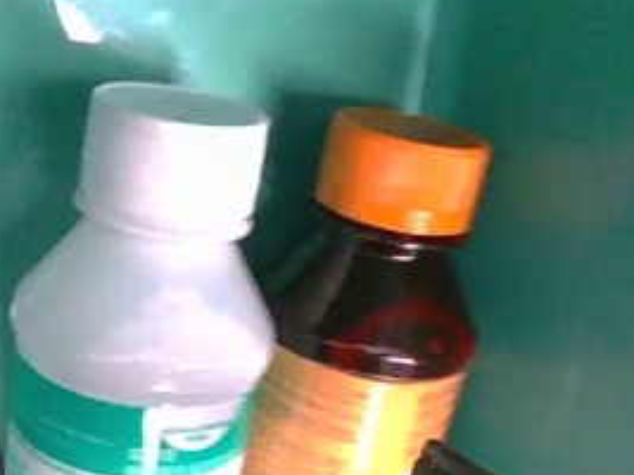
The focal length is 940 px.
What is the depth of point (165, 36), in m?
0.168
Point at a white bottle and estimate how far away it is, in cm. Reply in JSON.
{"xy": [141, 321], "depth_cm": 15.2}
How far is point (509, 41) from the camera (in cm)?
16.6
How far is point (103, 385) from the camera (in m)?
0.153
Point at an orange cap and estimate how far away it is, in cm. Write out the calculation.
Pixel: (404, 174)
Opposite edges: (323, 155), (478, 190)
Size in the image = sqrt((478 - 323)^2 + (190 - 155)^2) = 159 px
Real size: about 2.8 cm
Depth = focal length * real size / size in the image = 940 * 2.8 / 159 = 16.6 cm
